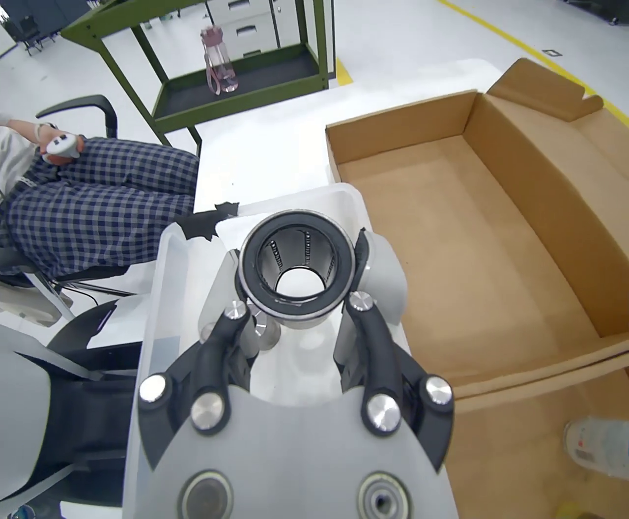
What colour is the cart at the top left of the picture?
Olive green
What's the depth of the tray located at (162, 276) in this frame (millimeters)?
Approximately 211 millimetres
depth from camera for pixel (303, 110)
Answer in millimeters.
Approximately 452 millimetres
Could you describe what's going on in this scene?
A grey robotic gripper is holding a hollow, round metallic object above a white bin, with an open cardboard box to the right. To the left, someone in checked bottoms is sitting in a chair with a white device in hand. A cart with a pink-tinted bottle on it stands in the background on a pale floor.
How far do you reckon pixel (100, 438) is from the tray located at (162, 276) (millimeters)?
Approximately 550 millimetres
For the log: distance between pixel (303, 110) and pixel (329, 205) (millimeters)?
Approximately 320 millimetres
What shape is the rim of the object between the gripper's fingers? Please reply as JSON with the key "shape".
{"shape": "circular"}
